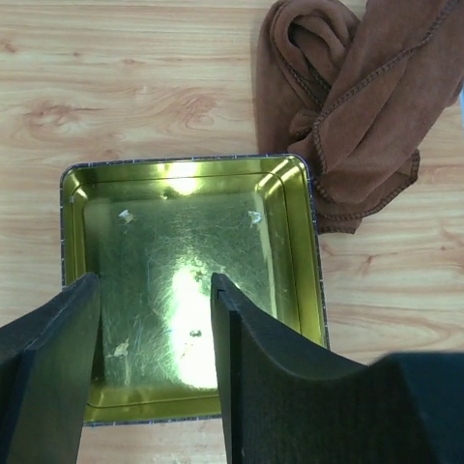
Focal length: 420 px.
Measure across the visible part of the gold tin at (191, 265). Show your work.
Real span ~ 17.6 cm
Edge pixels: (183, 159), (203, 418)
Span in pixels = sqrt((203 - 183)**2 + (418 - 159)**2) = 260 px
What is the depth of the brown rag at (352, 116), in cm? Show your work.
Real span ~ 13.6 cm
Edge pixels: (255, 116), (439, 116)
Span in pixels = 439 - 255 = 184 px
Depth = focal length * real span / span in pixels = 420 * 13.6 / 184 = 31.0 cm
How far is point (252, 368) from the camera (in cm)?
7.5
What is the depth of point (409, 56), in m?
0.29
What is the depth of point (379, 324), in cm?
33.2
